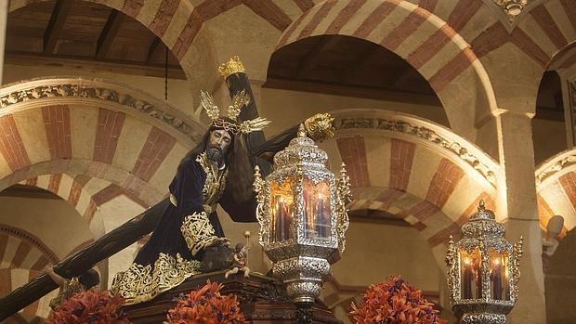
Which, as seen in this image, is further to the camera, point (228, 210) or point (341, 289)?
point (341, 289)

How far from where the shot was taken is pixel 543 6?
831 cm

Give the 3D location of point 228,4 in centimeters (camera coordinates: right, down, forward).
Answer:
(-40, -105, 738)

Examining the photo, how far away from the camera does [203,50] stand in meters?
7.39

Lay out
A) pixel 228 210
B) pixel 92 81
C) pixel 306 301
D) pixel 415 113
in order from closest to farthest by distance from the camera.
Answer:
1. pixel 306 301
2. pixel 228 210
3. pixel 92 81
4. pixel 415 113

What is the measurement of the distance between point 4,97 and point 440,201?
128 inches

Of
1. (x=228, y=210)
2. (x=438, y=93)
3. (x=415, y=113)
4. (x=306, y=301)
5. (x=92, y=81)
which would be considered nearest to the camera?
(x=306, y=301)

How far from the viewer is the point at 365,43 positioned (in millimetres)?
9672

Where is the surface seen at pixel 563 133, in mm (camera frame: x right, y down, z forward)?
(2648, -277, 10688)

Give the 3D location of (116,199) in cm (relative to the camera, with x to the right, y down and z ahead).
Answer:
(-136, 29, 880)

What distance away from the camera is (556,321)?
10.4m

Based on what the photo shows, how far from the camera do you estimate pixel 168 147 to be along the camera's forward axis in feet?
24.0

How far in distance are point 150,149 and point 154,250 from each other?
2.21 metres

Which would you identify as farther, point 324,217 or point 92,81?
point 92,81

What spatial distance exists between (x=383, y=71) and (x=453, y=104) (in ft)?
6.26

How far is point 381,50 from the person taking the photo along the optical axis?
9.85m

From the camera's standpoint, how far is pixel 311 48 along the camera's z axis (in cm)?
967

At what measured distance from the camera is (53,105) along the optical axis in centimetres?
704

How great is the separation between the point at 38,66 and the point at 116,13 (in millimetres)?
918

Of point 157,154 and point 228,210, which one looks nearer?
point 228,210

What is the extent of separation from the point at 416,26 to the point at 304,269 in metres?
4.02

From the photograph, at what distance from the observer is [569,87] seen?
947 centimetres

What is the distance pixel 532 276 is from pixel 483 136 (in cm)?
115
